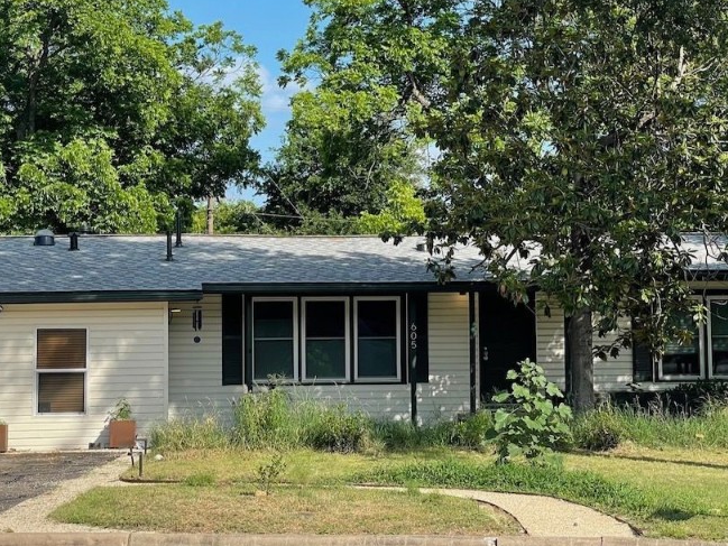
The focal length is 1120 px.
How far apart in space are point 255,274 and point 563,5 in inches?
284

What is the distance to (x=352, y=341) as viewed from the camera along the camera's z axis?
794 inches

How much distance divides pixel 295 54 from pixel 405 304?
1291cm

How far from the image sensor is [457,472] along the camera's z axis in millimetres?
12999

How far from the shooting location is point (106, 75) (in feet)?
94.5

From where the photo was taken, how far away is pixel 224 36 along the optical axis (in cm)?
3413

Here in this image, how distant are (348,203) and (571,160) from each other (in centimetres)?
2846

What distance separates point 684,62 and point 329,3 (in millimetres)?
14180

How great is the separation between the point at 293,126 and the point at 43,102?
6876 mm

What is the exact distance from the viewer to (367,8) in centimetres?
3043

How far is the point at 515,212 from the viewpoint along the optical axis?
51.0ft

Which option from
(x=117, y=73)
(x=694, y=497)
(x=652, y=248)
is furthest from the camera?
(x=117, y=73)

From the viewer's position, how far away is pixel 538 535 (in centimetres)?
1007

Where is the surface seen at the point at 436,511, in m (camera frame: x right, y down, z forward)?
(0.70, 2.29, 10.88)

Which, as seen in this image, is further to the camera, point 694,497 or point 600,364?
point 600,364

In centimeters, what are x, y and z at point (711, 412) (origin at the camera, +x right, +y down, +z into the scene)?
(538, 215, 1750)

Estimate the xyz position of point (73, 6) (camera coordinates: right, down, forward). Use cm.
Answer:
(-734, -674, 2781)

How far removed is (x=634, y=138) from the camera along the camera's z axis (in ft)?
51.9

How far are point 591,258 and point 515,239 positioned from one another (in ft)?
4.07

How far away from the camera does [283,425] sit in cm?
1671

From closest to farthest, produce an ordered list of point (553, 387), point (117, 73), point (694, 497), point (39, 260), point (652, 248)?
point (694, 497) → point (553, 387) → point (652, 248) → point (39, 260) → point (117, 73)

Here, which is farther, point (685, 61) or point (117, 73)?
point (117, 73)
